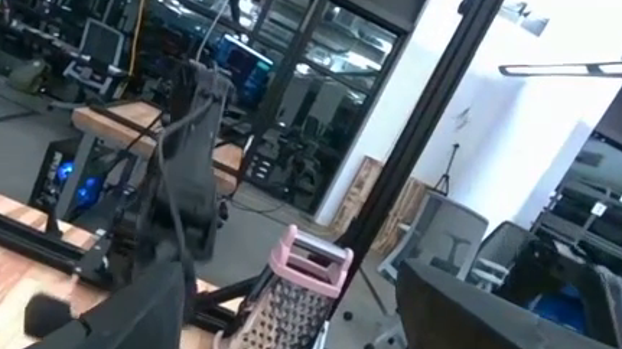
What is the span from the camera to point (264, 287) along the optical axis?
0.71 metres

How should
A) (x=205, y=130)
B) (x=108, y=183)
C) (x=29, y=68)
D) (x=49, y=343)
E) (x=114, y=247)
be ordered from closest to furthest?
(x=49, y=343)
(x=205, y=130)
(x=114, y=247)
(x=108, y=183)
(x=29, y=68)

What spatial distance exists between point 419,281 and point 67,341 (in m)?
0.07

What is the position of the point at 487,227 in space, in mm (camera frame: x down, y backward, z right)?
(357, -3263, 1162)

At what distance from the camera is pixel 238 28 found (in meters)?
4.88

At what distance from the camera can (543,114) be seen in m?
4.71

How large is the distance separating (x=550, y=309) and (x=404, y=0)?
11.210 feet

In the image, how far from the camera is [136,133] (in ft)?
6.81

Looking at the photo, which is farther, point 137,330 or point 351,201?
point 351,201

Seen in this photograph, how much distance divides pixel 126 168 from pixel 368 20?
3155 millimetres

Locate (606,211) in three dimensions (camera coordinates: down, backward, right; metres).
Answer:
(0.374, -4.943, 2.890)

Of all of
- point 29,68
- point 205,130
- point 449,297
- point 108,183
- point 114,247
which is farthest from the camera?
point 29,68

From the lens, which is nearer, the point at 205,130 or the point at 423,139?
the point at 205,130

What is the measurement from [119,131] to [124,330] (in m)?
2.11

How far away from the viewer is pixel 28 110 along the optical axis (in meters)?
4.47

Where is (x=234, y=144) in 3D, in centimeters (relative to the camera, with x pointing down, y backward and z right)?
(-17.5, -276.8, -46.0)

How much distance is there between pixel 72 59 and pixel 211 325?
14.862 ft

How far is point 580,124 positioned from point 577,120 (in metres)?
0.07

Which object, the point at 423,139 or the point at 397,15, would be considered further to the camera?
the point at 397,15

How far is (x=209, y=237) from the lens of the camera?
512 millimetres

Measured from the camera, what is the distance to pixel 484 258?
365.7 cm

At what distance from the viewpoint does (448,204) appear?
3339 mm

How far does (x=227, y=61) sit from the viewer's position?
358.5 centimetres
